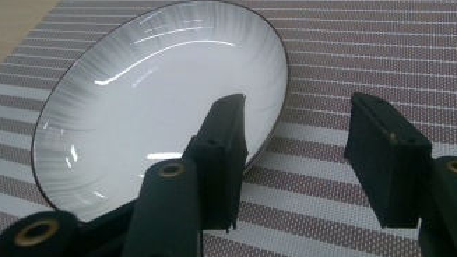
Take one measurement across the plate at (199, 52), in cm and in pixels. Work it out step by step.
Actual size ~ 17.9 cm
Edge pixels: (33, 146), (285, 58)
Apparent size = sqrt((285 - 33)**2 + (146 - 58)**2) = 267 px
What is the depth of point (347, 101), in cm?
20.9
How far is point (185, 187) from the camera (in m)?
0.062
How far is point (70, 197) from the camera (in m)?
0.181
